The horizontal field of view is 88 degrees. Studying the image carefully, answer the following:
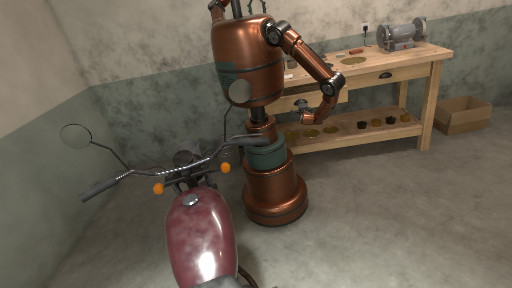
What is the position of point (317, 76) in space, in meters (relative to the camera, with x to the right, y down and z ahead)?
(0.312, -0.342, 1.339)

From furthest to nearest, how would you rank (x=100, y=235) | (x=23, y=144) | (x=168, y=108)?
(x=168, y=108)
(x=100, y=235)
(x=23, y=144)

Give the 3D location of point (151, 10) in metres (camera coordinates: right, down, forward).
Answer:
(-0.924, -1.181, 2.337)

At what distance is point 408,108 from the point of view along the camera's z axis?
2.801m

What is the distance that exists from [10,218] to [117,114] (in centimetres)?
138.0

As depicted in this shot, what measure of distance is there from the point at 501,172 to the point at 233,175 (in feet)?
7.127

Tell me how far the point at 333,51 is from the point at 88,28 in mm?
2275

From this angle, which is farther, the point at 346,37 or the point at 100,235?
the point at 346,37

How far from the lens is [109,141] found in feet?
9.347

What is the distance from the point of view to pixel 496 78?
2637mm

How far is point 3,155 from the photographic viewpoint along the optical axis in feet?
5.732

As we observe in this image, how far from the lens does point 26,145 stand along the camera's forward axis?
1.916 m

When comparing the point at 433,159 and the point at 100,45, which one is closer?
the point at 433,159

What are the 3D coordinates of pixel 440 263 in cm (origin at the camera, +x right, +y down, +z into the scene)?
(105.2, 68.1, 150.6)

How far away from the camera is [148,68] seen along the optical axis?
259.4 centimetres

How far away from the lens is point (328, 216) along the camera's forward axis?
1.949 meters

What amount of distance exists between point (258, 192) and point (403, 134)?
142.7 centimetres

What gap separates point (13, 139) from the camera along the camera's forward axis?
1.829 meters

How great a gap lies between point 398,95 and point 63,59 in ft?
10.466

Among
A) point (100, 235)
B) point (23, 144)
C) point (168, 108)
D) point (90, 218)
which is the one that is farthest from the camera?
point (168, 108)

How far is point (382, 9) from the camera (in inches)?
91.69

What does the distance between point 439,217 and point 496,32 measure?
1918 mm

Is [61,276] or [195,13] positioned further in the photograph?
[195,13]
